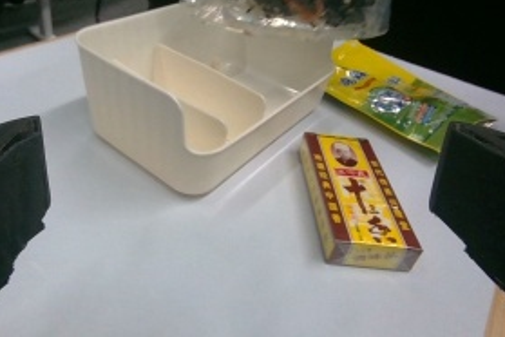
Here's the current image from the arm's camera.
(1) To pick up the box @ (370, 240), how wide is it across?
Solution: 6.3 centimetres.
